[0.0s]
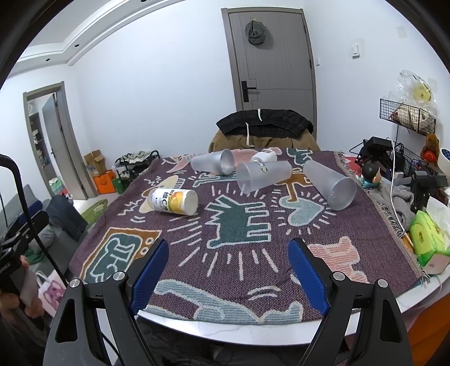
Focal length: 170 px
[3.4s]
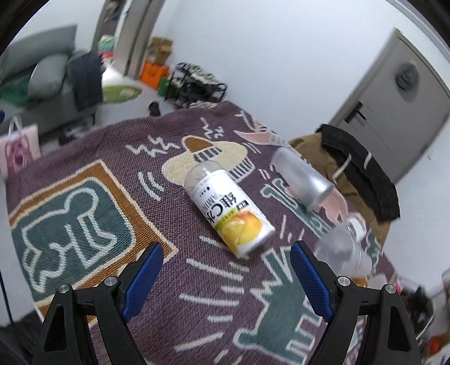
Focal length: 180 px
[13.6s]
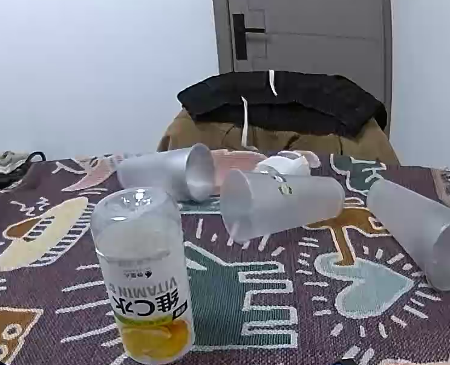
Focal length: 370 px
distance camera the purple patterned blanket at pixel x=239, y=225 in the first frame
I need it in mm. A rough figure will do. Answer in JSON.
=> {"answer_mm": 373}
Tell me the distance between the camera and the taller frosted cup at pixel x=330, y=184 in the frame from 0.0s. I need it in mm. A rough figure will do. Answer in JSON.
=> {"answer_mm": 343}
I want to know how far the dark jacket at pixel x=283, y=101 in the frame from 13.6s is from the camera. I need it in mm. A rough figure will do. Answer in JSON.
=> {"answer_mm": 866}
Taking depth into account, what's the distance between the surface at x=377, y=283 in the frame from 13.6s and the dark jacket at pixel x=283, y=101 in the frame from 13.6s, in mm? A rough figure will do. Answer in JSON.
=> {"answer_mm": 582}
